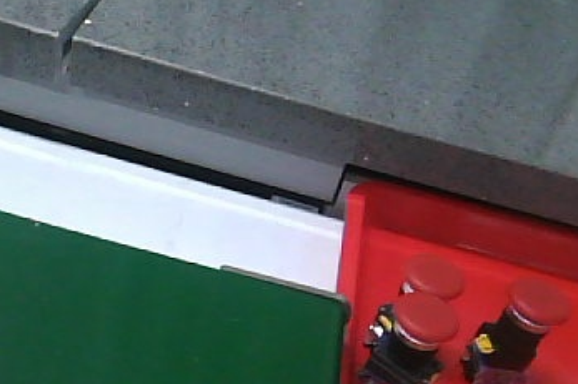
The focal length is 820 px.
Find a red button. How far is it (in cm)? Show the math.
Position in the image: (432, 273)
Edge pixels: (405, 268), (464, 283)
Apparent size = sqrt((464 - 405)^2 + (283 - 268)^2) = 61 px
True size: about 3.5 cm
Depth = focal length * true size / apparent size = 820 * 3.5 / 61 = 47.0 cm
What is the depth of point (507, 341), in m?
0.506
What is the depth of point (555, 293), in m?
0.500
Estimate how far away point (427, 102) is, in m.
0.614
